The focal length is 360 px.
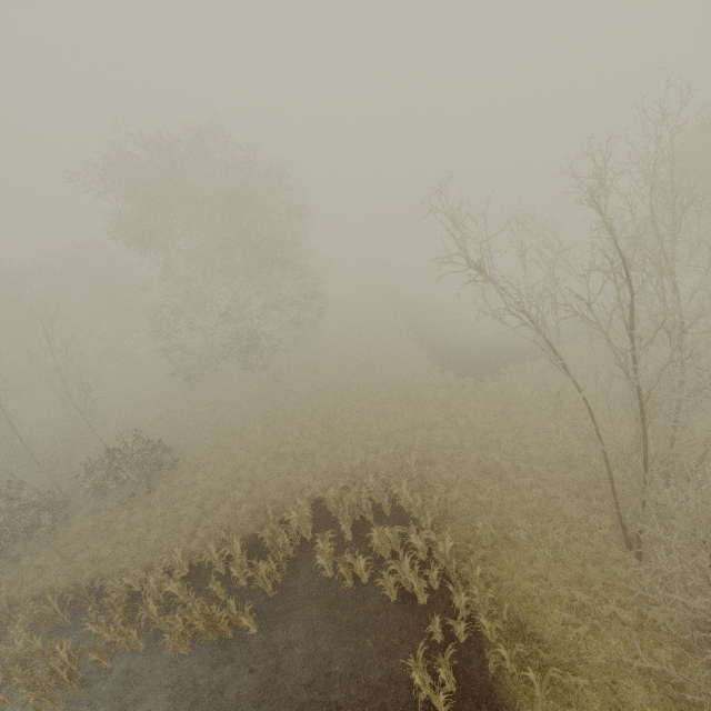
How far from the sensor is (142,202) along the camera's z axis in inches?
827

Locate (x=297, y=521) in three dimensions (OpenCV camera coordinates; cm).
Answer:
(-231, 658, 1408)

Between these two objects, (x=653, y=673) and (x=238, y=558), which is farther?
(x=238, y=558)

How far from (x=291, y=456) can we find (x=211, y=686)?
383 inches

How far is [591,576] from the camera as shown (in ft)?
35.3

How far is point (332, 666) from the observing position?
1069 centimetres

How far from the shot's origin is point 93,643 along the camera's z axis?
11961 mm

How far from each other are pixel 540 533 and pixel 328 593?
25.7ft

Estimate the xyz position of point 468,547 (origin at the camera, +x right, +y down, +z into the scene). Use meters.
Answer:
(4.06, 6.90, 12.80)

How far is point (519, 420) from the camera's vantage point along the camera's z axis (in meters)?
17.6

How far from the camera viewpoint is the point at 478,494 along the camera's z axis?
14000 millimetres

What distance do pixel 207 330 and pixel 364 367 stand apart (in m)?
11.7

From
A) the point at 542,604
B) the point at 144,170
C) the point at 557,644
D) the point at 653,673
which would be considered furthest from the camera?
the point at 144,170

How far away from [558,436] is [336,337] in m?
21.2

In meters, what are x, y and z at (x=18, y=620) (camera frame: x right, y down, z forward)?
(-12.69, 9.97, 13.38)

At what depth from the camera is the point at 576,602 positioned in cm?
1034

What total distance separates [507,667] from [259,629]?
7.98m

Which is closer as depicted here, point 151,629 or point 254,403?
point 151,629

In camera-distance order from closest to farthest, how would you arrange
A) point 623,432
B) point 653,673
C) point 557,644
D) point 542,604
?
point 653,673 → point 557,644 → point 542,604 → point 623,432

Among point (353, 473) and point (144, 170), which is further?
point (144, 170)
